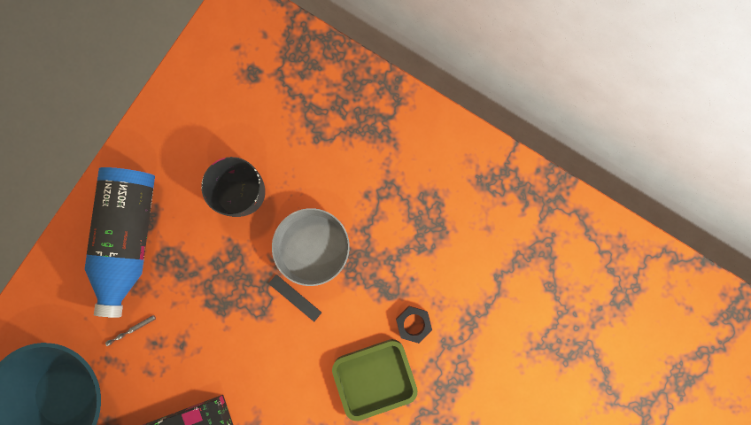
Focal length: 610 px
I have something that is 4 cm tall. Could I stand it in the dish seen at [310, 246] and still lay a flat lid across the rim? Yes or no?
no

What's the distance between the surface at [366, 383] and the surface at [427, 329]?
around 10 cm

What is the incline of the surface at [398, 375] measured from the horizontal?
around 0°

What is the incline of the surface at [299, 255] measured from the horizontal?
around 0°

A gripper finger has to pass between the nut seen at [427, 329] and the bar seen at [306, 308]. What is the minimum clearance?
around 9 cm

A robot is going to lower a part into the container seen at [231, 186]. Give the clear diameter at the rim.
around 7 cm

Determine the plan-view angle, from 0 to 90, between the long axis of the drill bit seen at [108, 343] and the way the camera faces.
around 60°

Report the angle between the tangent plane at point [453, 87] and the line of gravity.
around 0°

